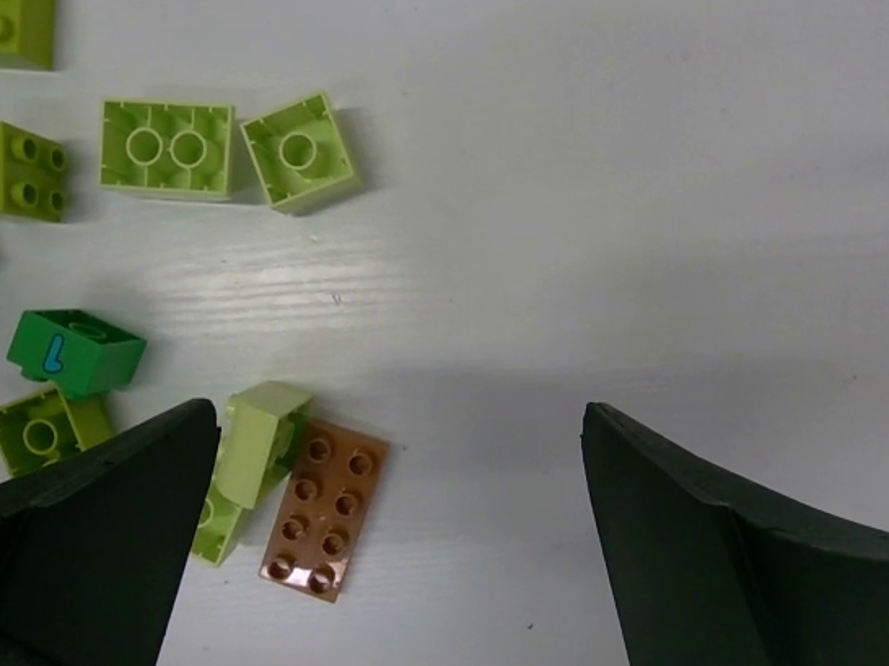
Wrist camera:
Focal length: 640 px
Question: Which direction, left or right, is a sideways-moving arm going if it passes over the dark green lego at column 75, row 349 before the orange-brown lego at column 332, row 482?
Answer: right

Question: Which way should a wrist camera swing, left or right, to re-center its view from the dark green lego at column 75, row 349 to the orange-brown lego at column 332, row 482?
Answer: right

